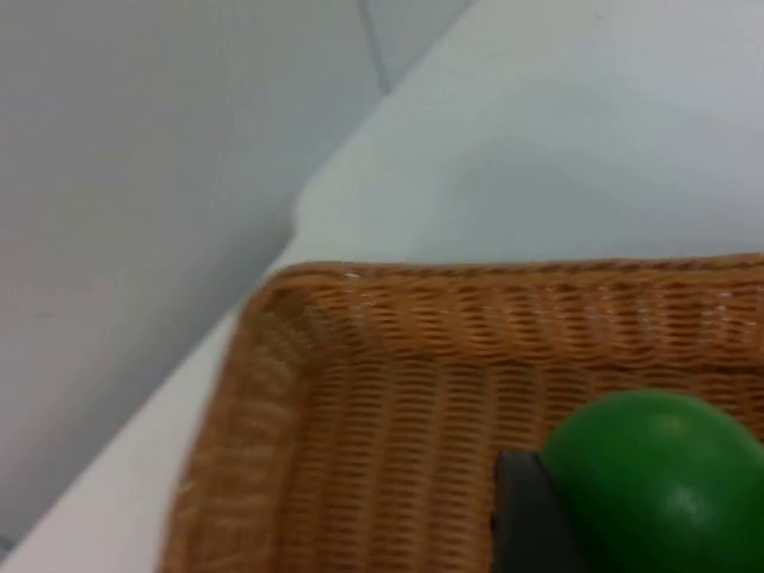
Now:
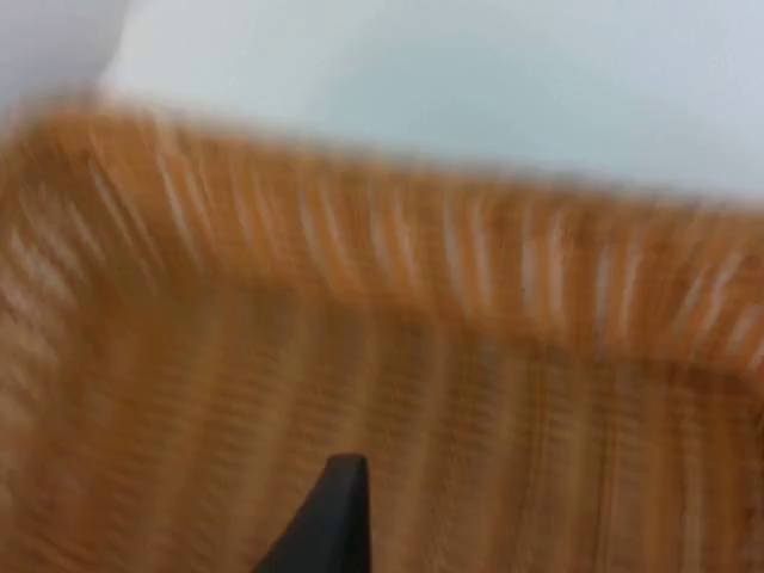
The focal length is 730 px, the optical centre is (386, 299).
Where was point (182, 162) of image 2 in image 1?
[362, 284]
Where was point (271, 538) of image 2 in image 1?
on the gripper
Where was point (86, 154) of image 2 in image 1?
[301, 294]
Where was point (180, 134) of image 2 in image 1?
[361, 267]
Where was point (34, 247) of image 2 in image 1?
[277, 353]
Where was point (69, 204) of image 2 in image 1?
[293, 322]
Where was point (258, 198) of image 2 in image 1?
[414, 299]
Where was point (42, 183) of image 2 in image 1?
[277, 311]
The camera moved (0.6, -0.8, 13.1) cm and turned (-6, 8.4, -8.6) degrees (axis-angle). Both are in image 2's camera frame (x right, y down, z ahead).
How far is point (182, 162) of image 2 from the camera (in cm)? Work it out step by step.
Same point in image 1: (362, 284)
Lens distortion: small
Corrected for the turn = (362, 284) rotated by (6, -8.4, 8.6) degrees = (262, 195)
Disparity in x = 262 - 182 = 80 px
Pixels from centre = 262 - 386 = -124 px
Depth = (focal length · move right - pixels from centre · move ahead) / disparity = (730 · 0.6 - (-124) · 13.1) / 80 = (438 - (-1624.4)) / 80 = 2062.4 / 80 = 25.8 cm
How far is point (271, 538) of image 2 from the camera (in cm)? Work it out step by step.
Same point in image 1: it moves with the camera, so can't triangulate
Depth by eye ≈ 8.9 cm
